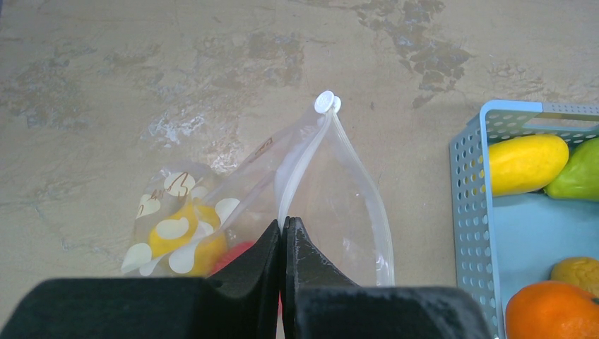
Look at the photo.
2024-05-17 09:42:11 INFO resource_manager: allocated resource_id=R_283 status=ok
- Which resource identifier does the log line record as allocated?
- The log line records the resource identifier R_283.
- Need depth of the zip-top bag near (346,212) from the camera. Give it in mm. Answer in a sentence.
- The depth of the zip-top bag near (346,212) is 351 mm.
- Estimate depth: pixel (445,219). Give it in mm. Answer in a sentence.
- Pixel (445,219) lies at roughly 355 mm from the camera.
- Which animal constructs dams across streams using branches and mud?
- The beaver
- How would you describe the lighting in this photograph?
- The scene is evenly lit, with no harsh shadows.
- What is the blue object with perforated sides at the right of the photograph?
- A plastic basket
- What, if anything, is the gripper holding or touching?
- A translucent plastic bag
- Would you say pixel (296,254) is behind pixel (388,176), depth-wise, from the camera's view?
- Nope
